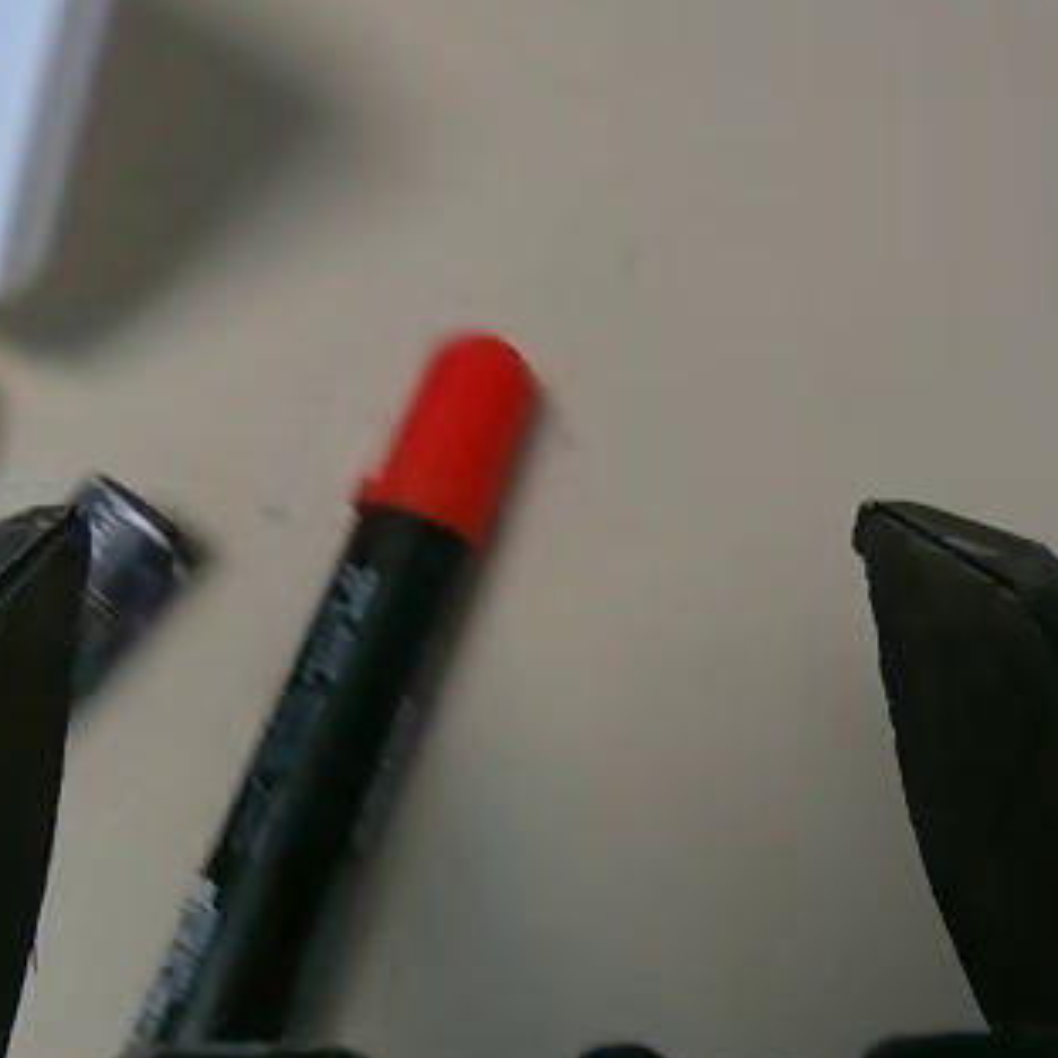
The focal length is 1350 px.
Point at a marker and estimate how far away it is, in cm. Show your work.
Location: (310, 798)
Edge pixels: (291, 679), (400, 726)
Span in the image = √((400 − 291)² + (726 − 679)²) = 119 px
Physical span ≈ 1.6 cm
Depth = focal length × physical span ÷ span in the image = 1350 × 1.6 ÷ 119 = 18.2 cm
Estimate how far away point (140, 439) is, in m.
0.205
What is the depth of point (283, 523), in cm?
19.9
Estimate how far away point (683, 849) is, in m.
0.178
